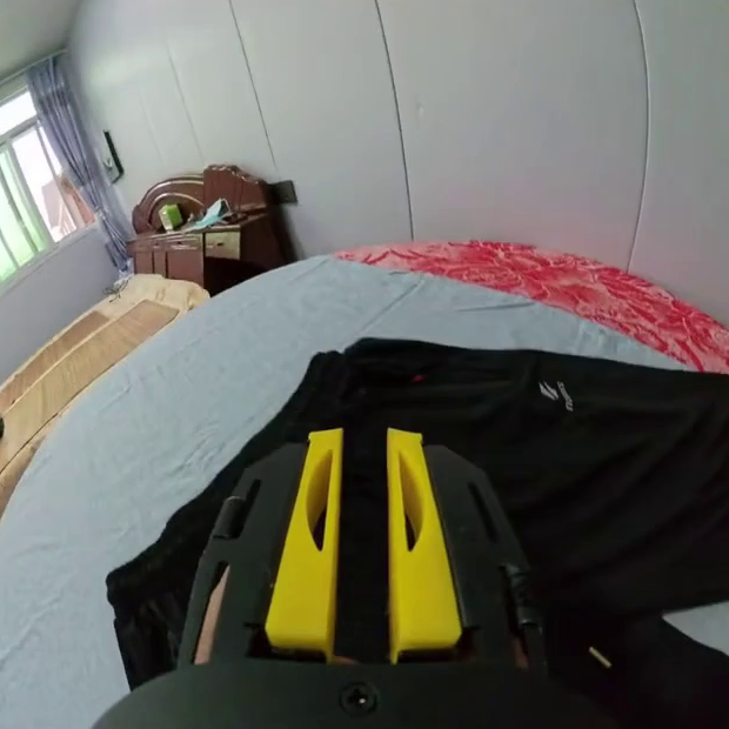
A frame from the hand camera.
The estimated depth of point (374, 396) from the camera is 332 millimetres.
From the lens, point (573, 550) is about 190 millimetres away.
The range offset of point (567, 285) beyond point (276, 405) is 145 millimetres.
